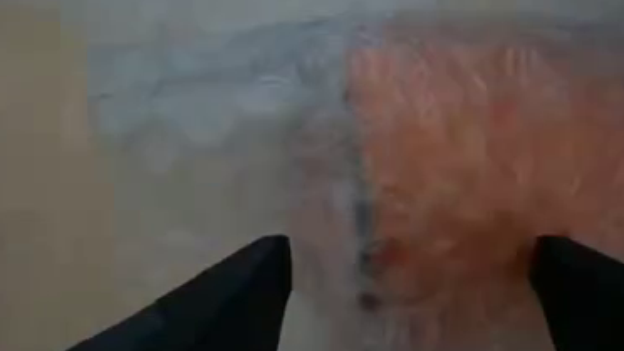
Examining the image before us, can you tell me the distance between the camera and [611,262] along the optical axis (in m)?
0.09

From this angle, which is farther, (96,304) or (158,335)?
(96,304)

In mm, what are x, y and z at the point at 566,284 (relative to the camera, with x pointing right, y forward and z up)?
(43, 90, -19)

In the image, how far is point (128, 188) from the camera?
239mm

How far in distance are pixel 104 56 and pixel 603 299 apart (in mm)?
278

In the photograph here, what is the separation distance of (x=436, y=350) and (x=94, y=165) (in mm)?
169

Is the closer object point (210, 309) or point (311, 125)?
point (210, 309)

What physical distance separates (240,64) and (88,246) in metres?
0.11

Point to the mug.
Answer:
(480, 163)

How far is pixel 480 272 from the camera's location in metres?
0.18

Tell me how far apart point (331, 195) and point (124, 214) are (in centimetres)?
8.6

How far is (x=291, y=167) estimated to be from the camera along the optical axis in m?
0.23

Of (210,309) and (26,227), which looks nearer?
(210,309)

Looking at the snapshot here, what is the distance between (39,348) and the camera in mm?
197

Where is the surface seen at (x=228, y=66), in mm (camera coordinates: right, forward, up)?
(-41, 273, 54)

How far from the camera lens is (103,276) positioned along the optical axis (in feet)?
0.70

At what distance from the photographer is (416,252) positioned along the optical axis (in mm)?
193

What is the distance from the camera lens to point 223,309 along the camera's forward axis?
2.89 inches
